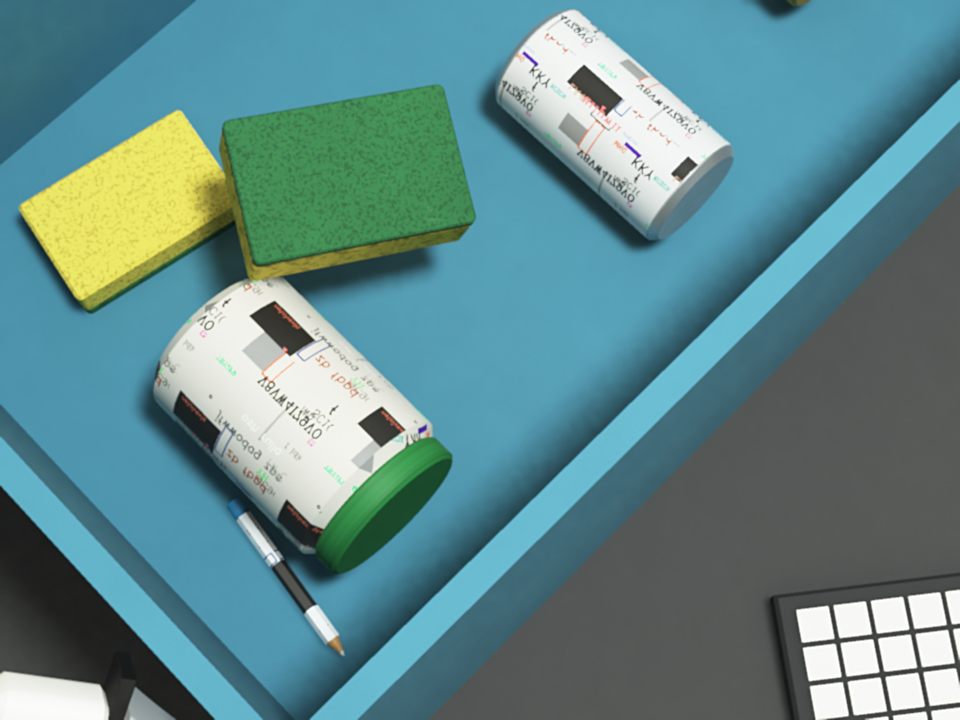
Comparing the jar at column 300, row 421 with the point at column 124, row 146, the nearer to the camera is the jar at column 300, row 421.
From where the picture was taken, the can at column 613, row 123 is about 807 millimeters away.
Measured from the camera, the sponge at column 345, row 181 is 747 millimeters away.
In this image, the depth of the point at column 456, row 109 is roughly 881 millimeters.
Taking depth into account, the jar at column 300, row 421 and the sponge at column 345, row 181 are 117 millimeters apart.
The point at column 71, row 469 is at a depth of 821 millimeters.
The estimated depth of the point at column 318, row 524 from the camera is 736 millimeters.
